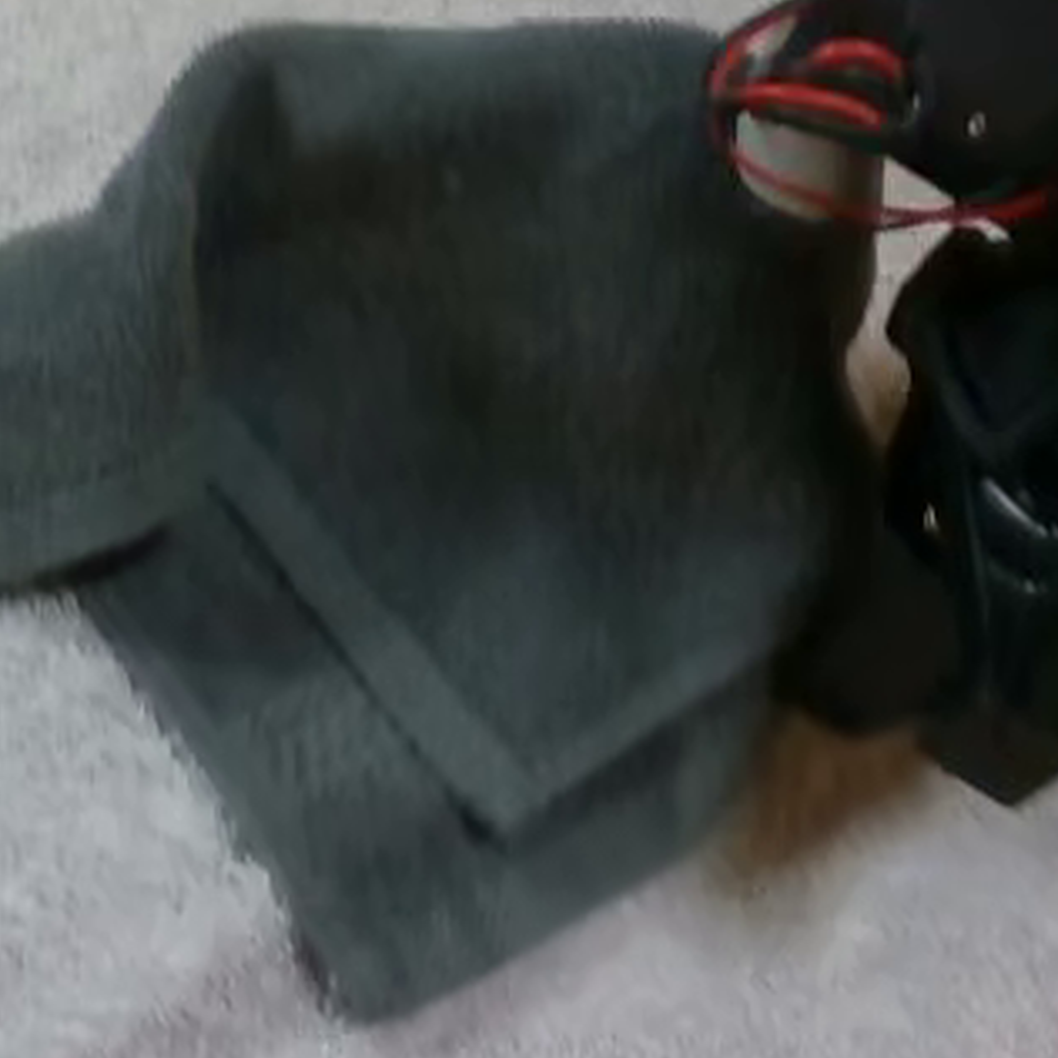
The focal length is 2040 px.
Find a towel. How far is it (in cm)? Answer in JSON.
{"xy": [420, 420], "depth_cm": 41.7}
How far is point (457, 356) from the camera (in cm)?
41.6
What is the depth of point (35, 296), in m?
0.421
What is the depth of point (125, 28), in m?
0.495
